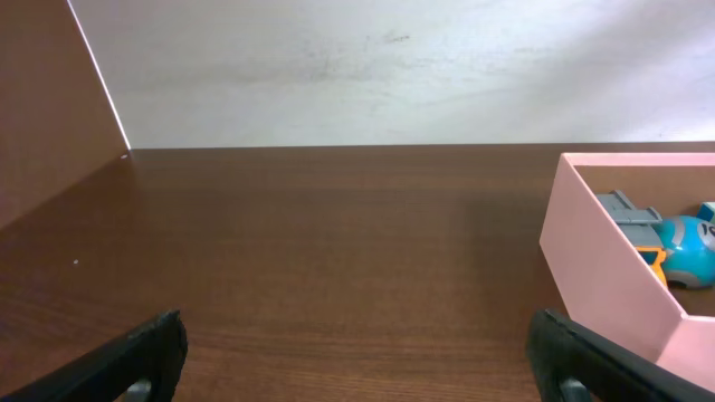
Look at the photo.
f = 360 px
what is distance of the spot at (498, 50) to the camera 52.2 cm
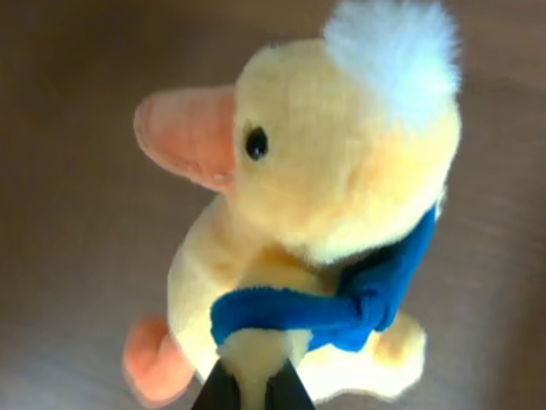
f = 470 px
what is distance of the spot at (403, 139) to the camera 10.3 cm
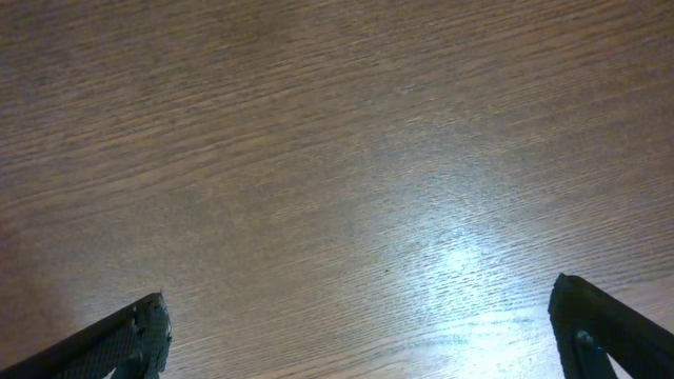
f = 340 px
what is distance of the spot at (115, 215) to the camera 18.9 cm
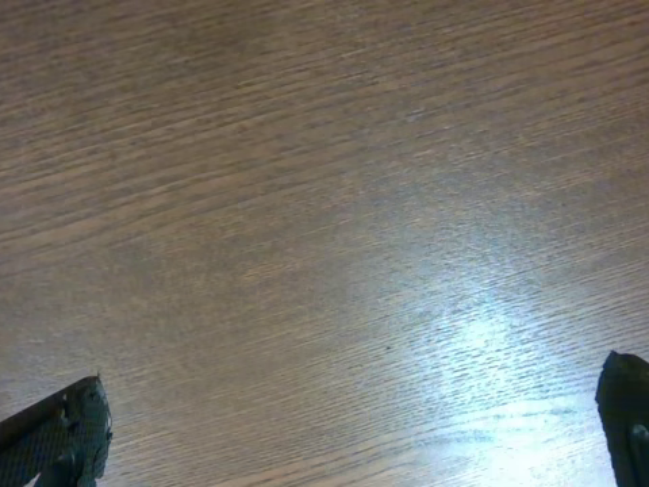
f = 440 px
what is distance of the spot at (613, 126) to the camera 20.0 cm
